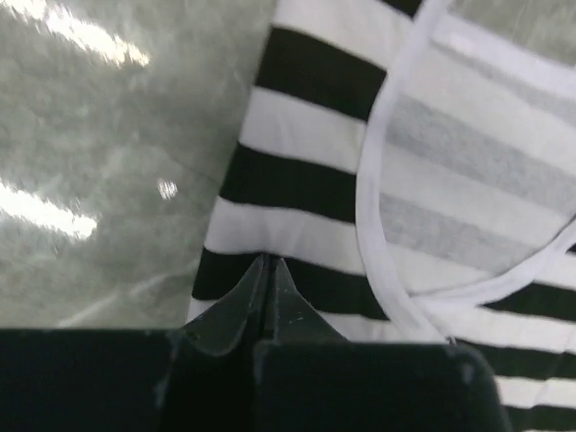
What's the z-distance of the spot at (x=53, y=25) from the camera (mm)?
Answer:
114
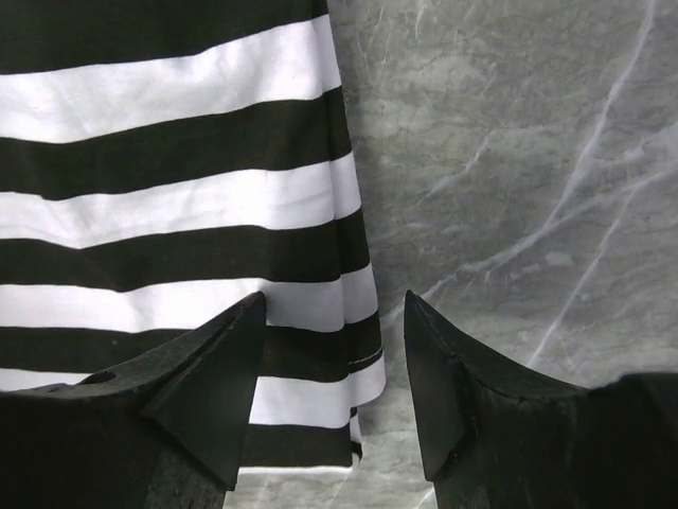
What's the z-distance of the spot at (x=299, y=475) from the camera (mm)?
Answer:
212
